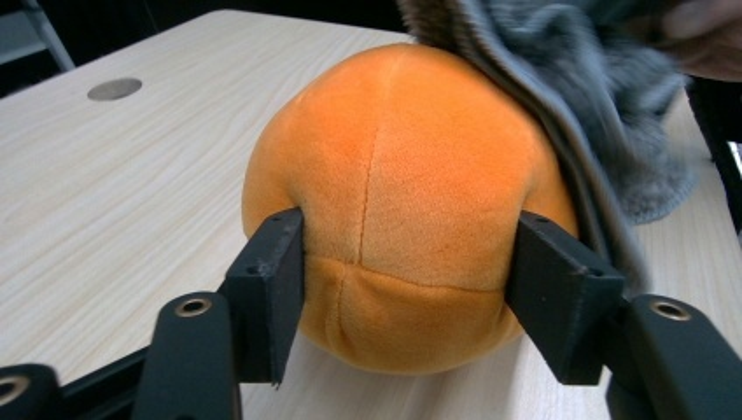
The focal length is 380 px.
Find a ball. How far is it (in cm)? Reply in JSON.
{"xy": [392, 191], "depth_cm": 8.8}
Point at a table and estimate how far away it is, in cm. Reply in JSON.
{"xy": [114, 184], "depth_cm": 26.9}
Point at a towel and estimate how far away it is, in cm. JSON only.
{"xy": [578, 97], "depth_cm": 12.6}
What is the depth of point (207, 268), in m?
0.214
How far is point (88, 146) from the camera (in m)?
0.305
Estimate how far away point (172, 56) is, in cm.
43.5
